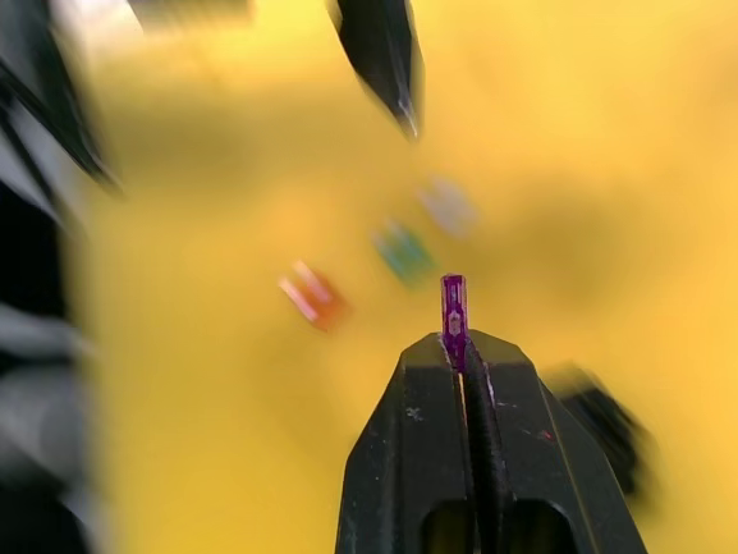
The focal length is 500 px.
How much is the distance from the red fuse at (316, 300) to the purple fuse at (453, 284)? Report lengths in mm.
Around 138 millimetres, point to point.
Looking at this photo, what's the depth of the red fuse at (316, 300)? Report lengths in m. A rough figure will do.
Depth: 0.23 metres.
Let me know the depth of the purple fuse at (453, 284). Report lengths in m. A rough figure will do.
Its depth is about 0.10 metres.
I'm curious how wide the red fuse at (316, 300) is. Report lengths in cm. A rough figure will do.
2 centimetres or so.
